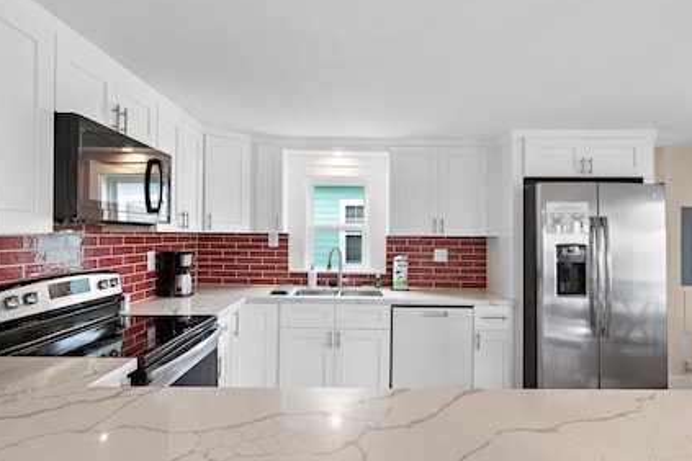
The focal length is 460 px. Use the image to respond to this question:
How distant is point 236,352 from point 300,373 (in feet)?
1.67

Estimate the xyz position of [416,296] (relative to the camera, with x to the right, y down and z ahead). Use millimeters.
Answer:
(544, 508, 3470)

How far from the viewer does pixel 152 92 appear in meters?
2.55

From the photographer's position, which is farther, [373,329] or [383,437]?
[373,329]

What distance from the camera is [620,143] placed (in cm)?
327

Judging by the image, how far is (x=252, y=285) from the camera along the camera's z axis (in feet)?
13.0

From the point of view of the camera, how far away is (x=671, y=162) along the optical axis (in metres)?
3.89

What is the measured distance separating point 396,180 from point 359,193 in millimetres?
442

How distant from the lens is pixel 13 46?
1.53 metres

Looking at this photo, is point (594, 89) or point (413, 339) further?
point (413, 339)

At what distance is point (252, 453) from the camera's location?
789 mm

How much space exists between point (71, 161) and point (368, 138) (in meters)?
2.35

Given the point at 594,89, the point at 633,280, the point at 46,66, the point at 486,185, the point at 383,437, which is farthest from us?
the point at 486,185

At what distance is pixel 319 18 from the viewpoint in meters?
1.70

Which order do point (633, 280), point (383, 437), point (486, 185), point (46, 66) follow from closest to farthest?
point (383, 437) → point (46, 66) → point (633, 280) → point (486, 185)

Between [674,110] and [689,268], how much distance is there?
5.87ft

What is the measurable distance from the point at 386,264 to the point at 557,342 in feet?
4.89

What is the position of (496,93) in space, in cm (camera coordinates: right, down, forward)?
(84, -76, 253)

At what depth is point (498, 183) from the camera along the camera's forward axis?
3.62m

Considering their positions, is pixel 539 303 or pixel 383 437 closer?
pixel 383 437

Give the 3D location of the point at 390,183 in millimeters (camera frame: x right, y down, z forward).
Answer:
(368, -382, 3735)

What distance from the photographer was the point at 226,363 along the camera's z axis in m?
2.92

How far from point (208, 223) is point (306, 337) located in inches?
44.4
